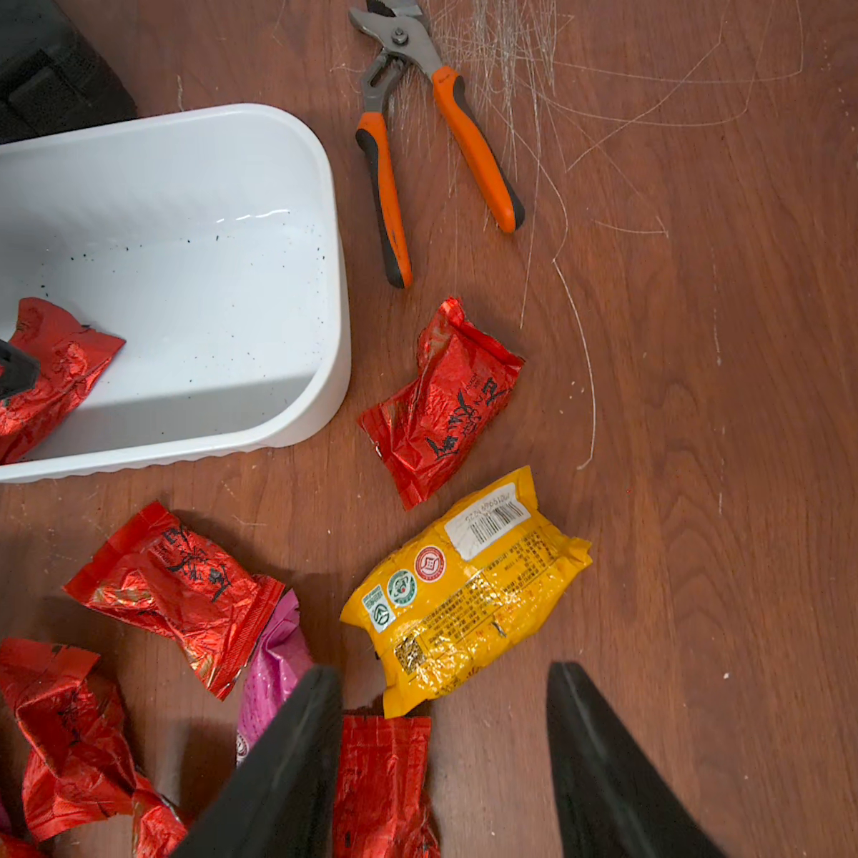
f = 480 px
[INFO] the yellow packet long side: 4.0 inches
